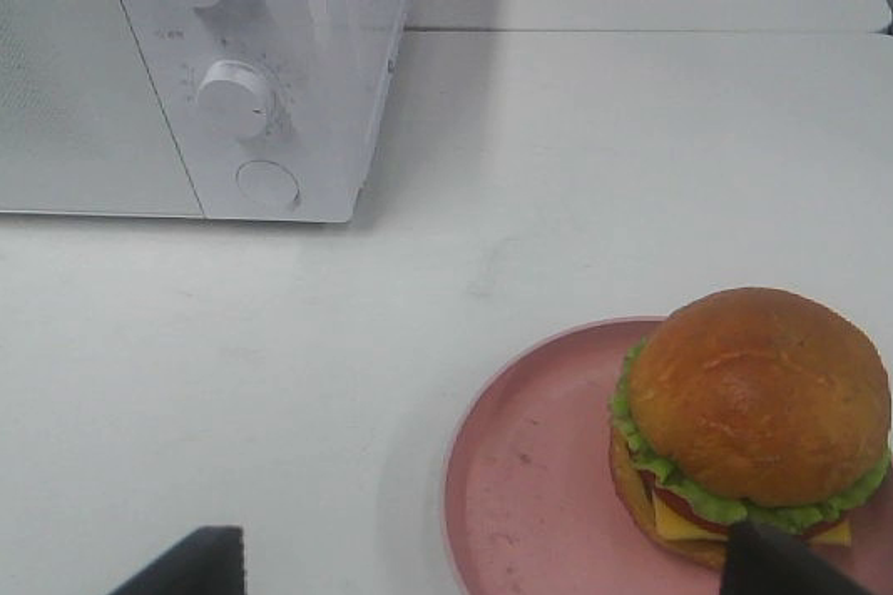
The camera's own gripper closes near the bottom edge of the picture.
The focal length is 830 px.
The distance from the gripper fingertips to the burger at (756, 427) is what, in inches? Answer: The straight-line distance between the gripper tips and the burger at (756, 427) is 9.2 in.
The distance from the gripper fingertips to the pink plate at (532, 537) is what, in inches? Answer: The straight-line distance between the gripper tips and the pink plate at (532, 537) is 11.2 in.
